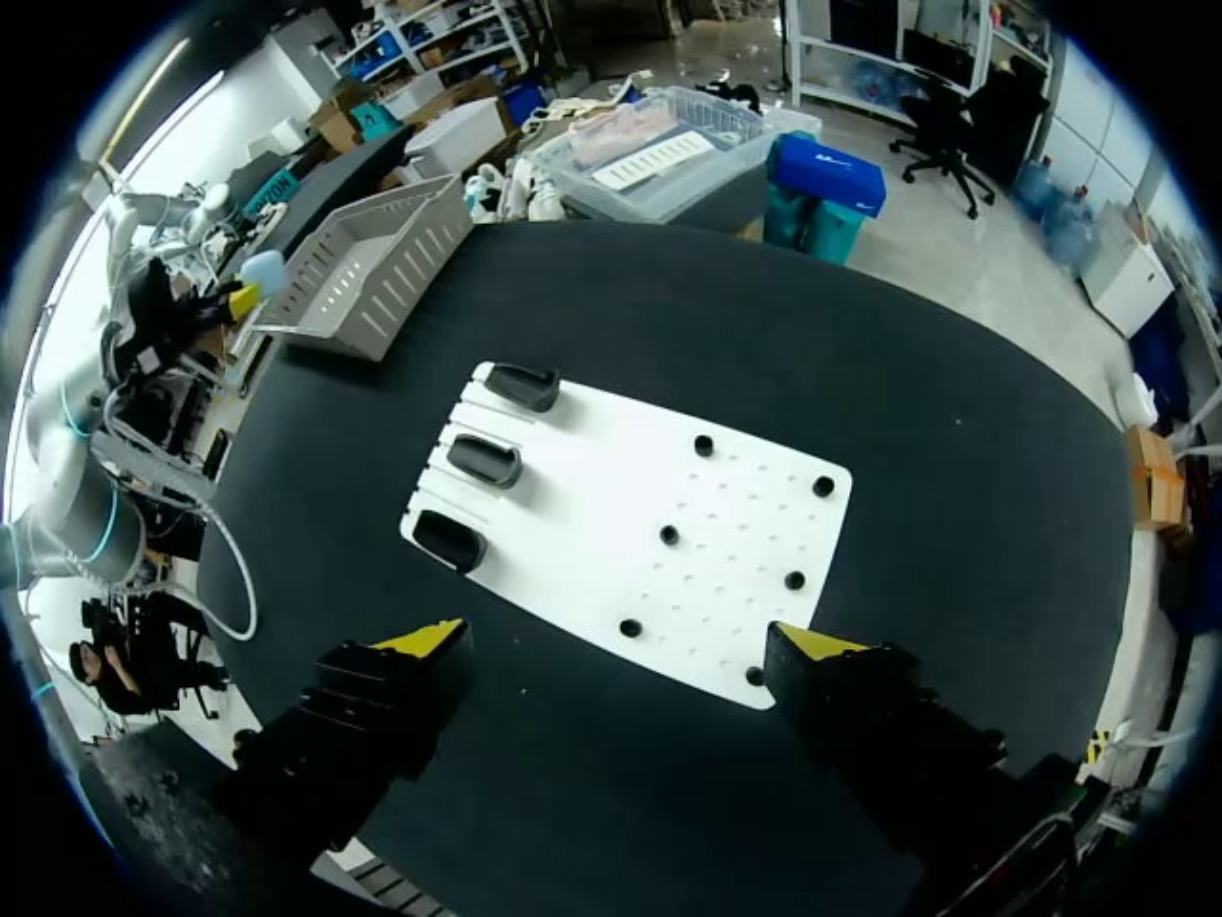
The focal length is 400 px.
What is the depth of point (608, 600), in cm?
24.0
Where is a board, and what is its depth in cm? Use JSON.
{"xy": [650, 505], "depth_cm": 25.2}
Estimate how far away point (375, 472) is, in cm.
32.2
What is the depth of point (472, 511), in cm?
27.8
